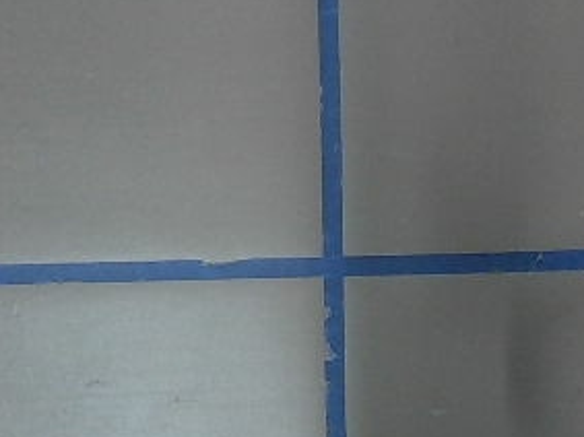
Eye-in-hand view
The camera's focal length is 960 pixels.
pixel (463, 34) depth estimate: 473 millimetres
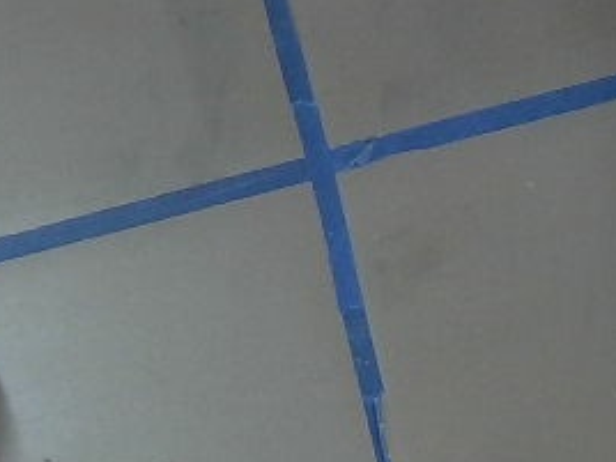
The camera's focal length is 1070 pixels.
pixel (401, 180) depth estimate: 435 millimetres
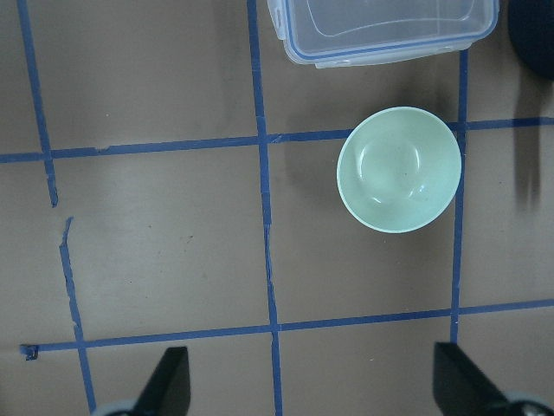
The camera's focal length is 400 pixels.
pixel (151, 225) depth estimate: 483 millimetres
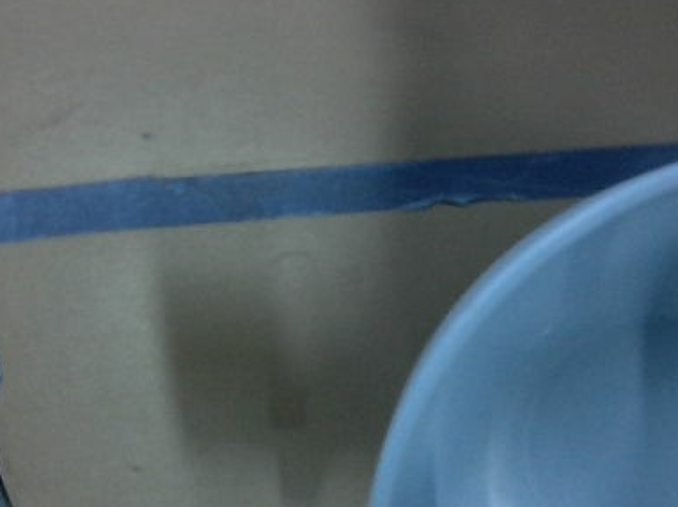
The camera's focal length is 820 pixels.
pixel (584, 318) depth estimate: 164 millimetres
